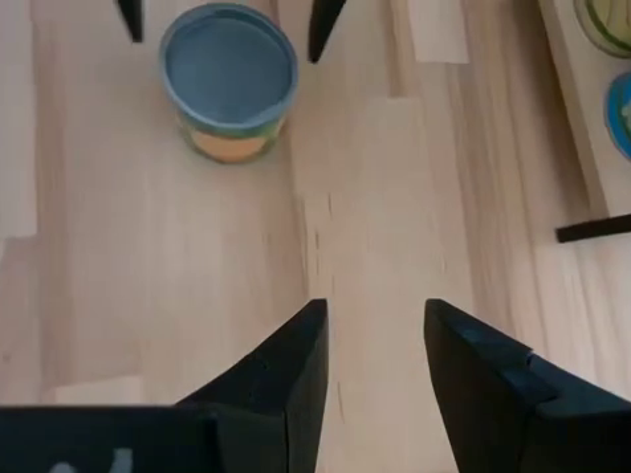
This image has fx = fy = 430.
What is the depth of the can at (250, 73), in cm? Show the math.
Physical size ≈ 6.3 cm
Endpoints: (172, 101), (296, 58)
Apparent size = √((296 − 172)² + (101 − 58)²) = 131 px
Depth = focal length × physical size / apparent size = 430 × 6.3 / 131 = 20.7 cm
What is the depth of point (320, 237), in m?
0.263
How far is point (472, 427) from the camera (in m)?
0.078
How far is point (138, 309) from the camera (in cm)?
23.1
